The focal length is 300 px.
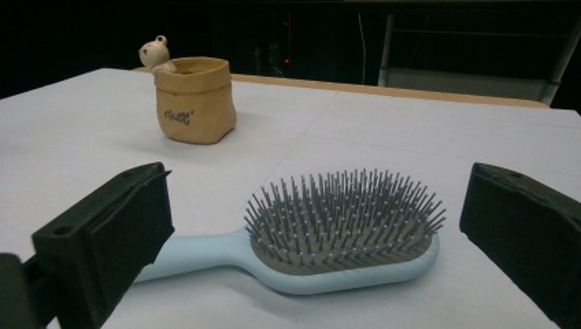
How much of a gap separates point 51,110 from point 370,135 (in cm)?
44.7

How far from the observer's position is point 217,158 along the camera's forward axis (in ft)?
0.979

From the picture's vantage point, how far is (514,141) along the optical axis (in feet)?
1.018

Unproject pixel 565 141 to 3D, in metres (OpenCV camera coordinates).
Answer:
(0.288, -0.023, 0.309)

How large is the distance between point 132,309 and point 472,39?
5.804 ft

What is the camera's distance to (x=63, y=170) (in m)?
0.288

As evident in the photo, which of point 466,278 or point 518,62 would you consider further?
point 518,62

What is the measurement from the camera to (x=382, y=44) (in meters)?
1.542

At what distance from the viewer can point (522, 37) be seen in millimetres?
1367

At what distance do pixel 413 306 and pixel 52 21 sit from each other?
1.479 meters

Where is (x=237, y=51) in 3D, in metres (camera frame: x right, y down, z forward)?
(-0.270, -0.583, 1.537)

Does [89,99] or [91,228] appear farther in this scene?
[89,99]

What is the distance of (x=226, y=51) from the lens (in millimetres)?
1459

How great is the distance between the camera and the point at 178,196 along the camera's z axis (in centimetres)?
24.8

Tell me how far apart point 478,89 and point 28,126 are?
1.765 m

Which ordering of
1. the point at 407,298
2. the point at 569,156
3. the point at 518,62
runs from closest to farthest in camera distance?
the point at 407,298, the point at 569,156, the point at 518,62

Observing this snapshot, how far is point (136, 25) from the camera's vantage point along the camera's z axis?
1443mm
